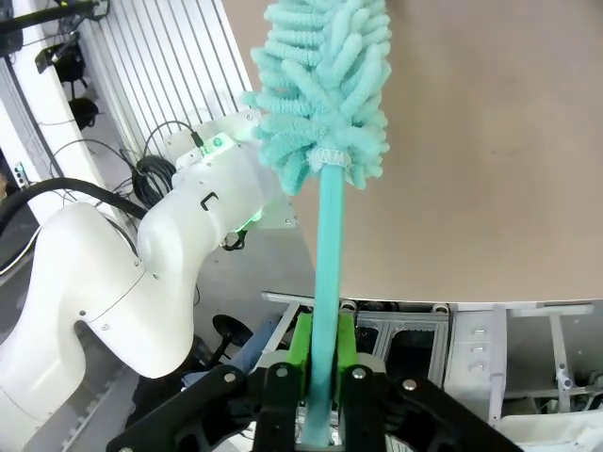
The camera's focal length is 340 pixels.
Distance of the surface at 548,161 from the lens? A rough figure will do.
It's 29 cm away.
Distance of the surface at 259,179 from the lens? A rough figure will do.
It's 59 cm away.
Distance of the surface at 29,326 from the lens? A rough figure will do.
It's 29 cm away.
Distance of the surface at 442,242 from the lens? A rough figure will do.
It's 40 cm away.
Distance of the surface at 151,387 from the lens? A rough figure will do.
It's 195 cm away.
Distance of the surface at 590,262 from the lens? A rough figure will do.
It's 32 cm away.
